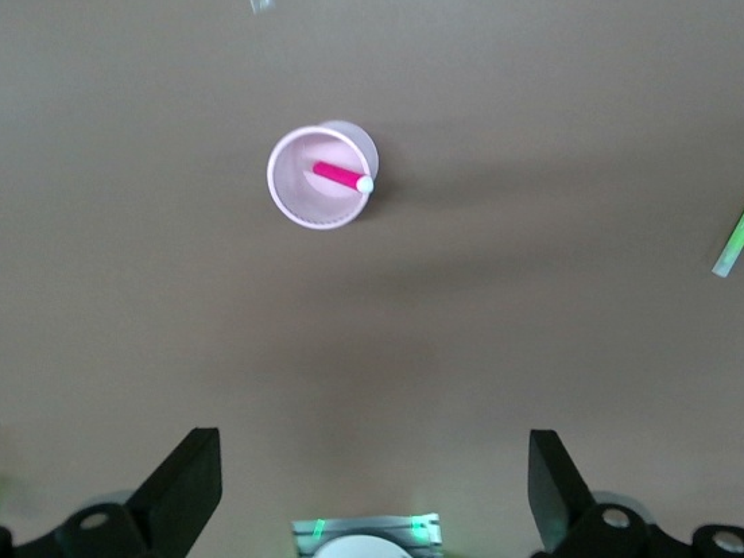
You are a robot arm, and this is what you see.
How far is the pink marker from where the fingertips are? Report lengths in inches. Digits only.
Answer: 11.5
